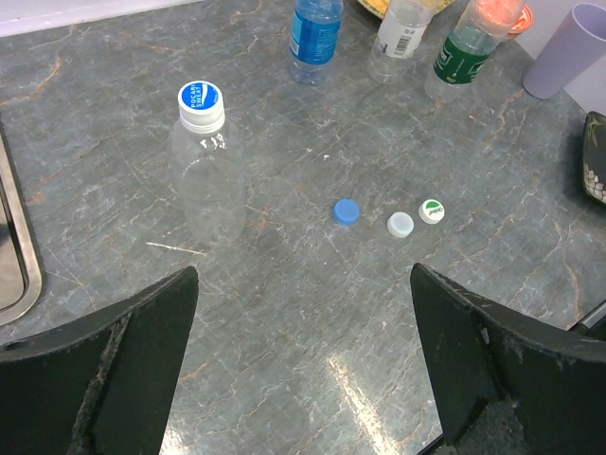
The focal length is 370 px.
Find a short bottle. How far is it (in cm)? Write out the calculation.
Pixel: (487, 19)
Edge pixels: (451, 31), (488, 56)
Apparent size = sqrt((488 - 451)^2 + (56 - 31)^2) = 45 px
Real size ≈ 6.2 cm
Depth = focal length * real size / apparent size = 370 * 6.2 / 45 = 51.0 cm
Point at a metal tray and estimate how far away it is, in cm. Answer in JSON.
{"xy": [20, 269], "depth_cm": 37.8}
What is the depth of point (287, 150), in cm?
50.3
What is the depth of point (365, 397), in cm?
38.6
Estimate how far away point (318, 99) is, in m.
0.55
